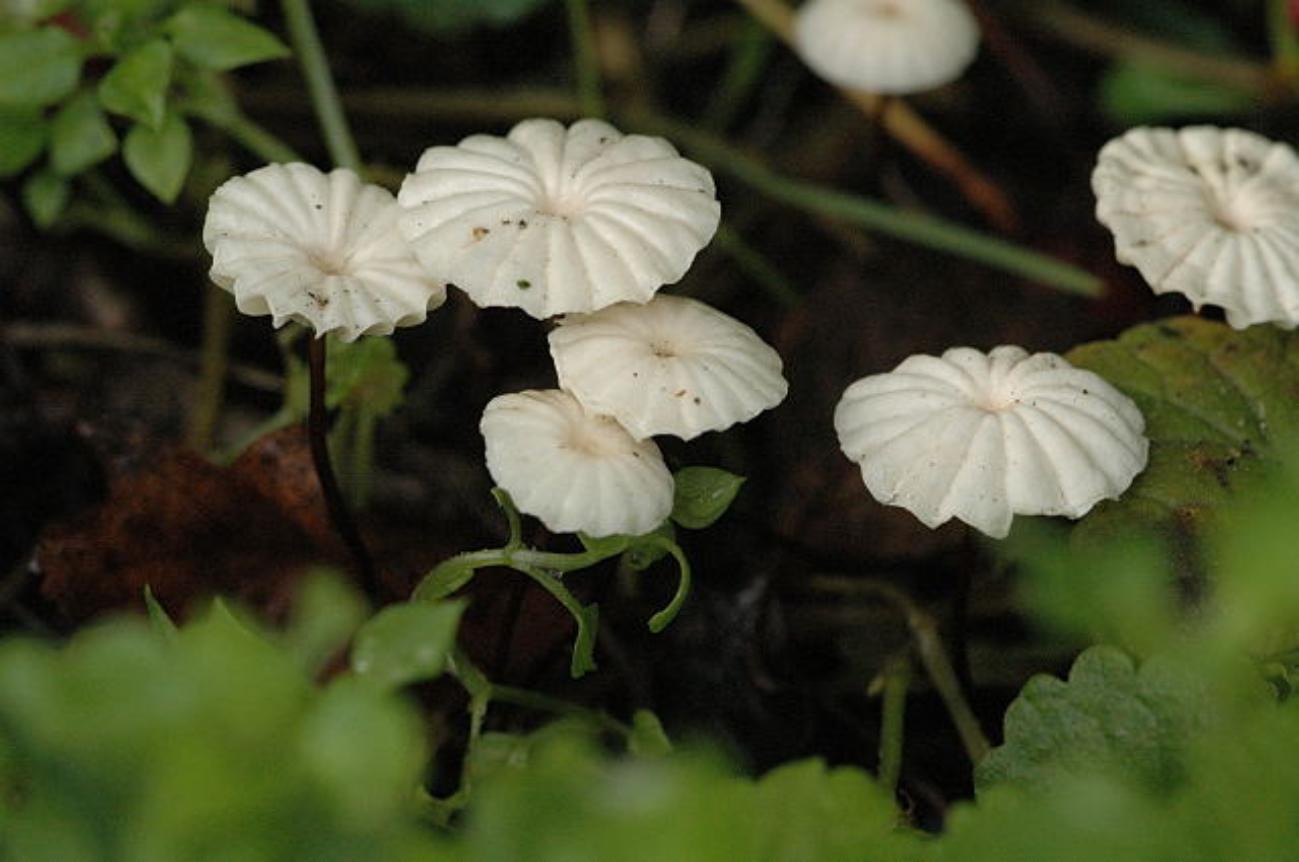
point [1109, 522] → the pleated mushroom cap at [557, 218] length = 0.027 m
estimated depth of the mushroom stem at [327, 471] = 0.097 m
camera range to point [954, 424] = 0.089 m
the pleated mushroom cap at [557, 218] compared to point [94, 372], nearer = the pleated mushroom cap at [557, 218]
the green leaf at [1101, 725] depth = 0.084 m
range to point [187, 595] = 0.101 m
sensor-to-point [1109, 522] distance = 0.095 m
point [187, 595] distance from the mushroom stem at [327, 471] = 0.010 m
